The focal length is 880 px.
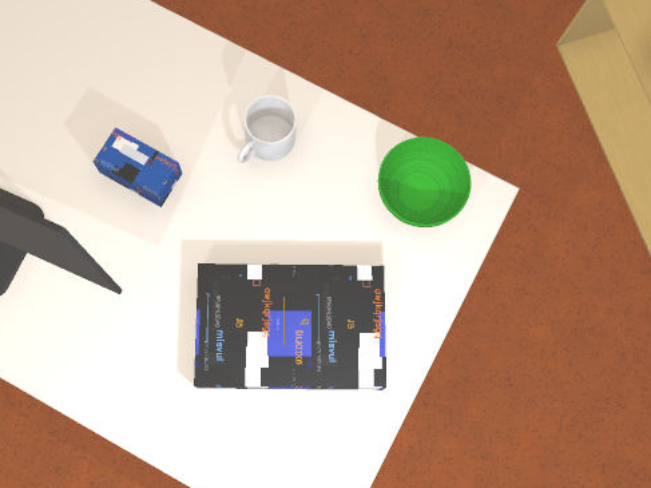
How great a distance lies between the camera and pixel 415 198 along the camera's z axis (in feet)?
4.878

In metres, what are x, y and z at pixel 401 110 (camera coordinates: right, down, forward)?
(0.188, -0.330, 2.179)

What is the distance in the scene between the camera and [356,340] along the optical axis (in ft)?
4.521

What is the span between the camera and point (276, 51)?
2.197 metres

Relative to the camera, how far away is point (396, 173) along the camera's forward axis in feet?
4.874

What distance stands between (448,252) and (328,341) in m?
0.262

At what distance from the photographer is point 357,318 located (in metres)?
1.386

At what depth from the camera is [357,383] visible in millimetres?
1363

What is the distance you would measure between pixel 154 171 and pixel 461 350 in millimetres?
941

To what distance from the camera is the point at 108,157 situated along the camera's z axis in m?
1.414

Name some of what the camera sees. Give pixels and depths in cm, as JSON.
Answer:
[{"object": "bowl", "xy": [424, 182], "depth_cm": 149.4}, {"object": "mug", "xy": [269, 126], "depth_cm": 150.2}, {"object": "box", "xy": [138, 167], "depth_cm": 141.3}]

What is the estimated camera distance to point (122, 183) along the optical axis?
145.3cm

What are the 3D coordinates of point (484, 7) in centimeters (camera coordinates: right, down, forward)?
(40.5, -60.3, 225.7)
